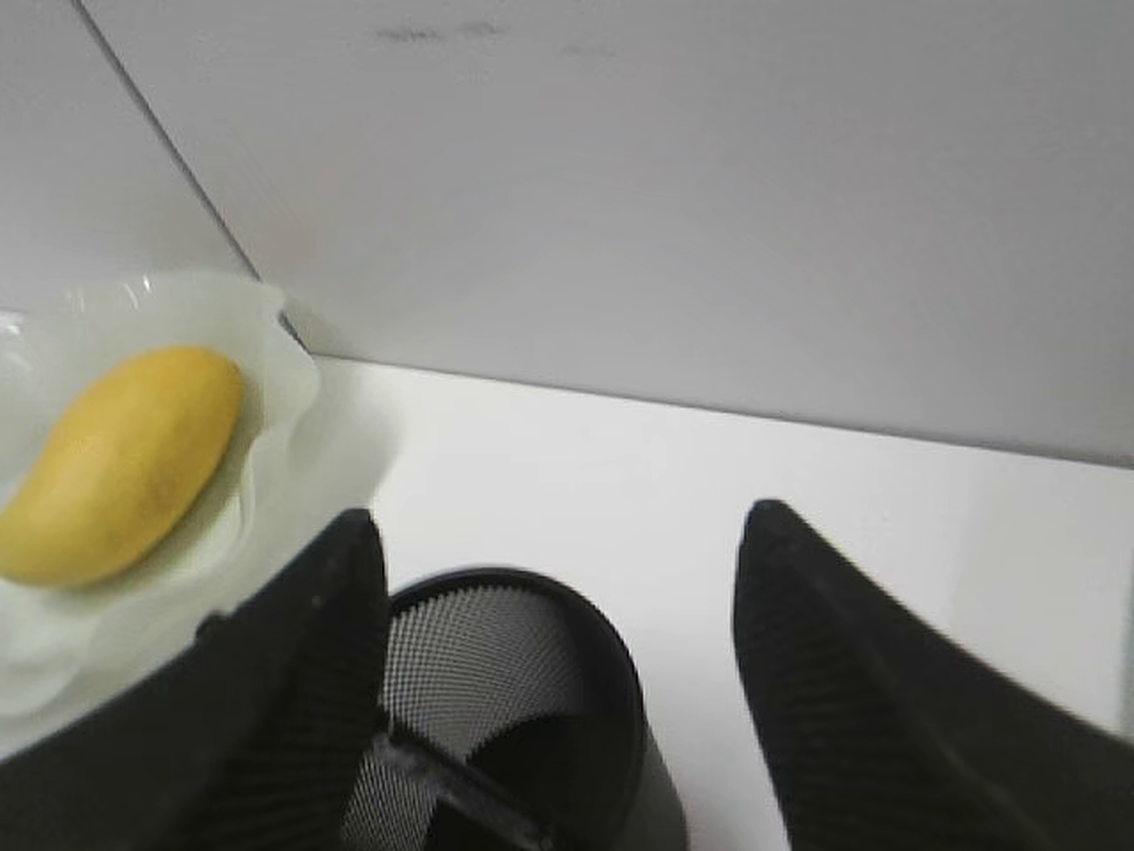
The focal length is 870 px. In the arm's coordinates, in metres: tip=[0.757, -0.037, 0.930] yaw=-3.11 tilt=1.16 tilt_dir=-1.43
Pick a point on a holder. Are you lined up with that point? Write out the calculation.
Holder: at (516, 711)
Spot straight below the gripper: (645, 748)
Error right in the image ≈ -0.046 m
Error up in the image ≈ 0.036 m
Image right, in the arm's axes = (cos(yaw), sin(yaw)) = (cos(-3.11), sin(-3.11)) = (-1.000, -0.032)
Image up, in the arm's axes = (-sin(yaw), cos(yaw)) = (0.032, -1.000)
Move = error right × image right + error up × image up = -0.046 × (-1.000, -0.032) + 0.036 × (0.032, -1.000) = (0.047, -0.035) m
Target = tip + move = (0.757, -0.037) + (0.047, -0.035) = (0.804, -0.072) m
Distance to move = √(0.047² + (-0.035)²) = 0.059 m
Lined up (within 0.02 m)? 0.059 ≥ 0.02, so no
